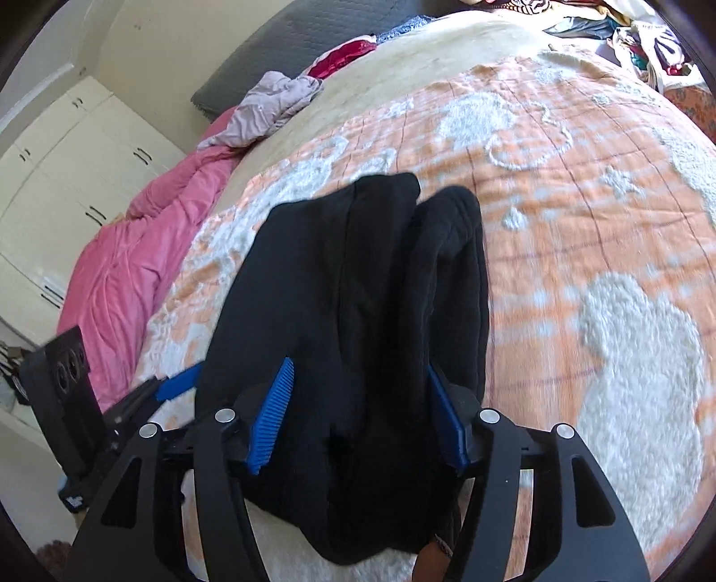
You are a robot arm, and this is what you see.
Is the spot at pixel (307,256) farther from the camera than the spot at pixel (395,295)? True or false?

true

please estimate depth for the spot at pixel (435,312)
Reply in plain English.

Roughly 12.5 centimetres from the viewpoint.

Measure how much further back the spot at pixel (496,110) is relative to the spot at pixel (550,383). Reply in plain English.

Around 12.1 centimetres deeper.

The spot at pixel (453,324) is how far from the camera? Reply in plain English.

That's 12.0 centimetres.

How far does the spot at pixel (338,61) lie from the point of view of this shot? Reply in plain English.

Its depth is about 106.5 centimetres.

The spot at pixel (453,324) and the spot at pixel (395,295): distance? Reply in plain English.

Just about 3.0 centimetres.

